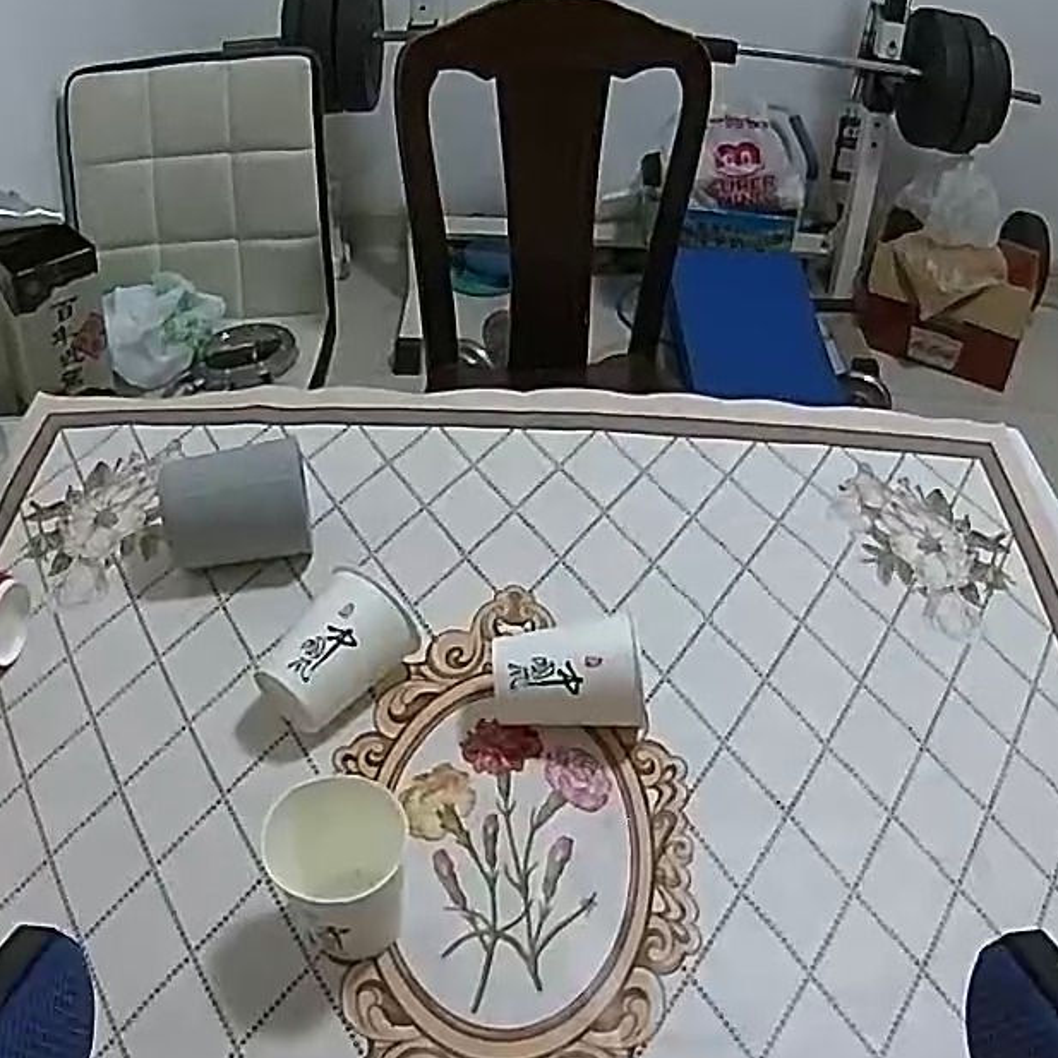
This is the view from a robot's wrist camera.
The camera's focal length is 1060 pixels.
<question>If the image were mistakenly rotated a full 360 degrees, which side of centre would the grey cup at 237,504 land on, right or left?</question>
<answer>left</answer>
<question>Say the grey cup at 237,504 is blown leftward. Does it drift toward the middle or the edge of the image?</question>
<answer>the edge</answer>
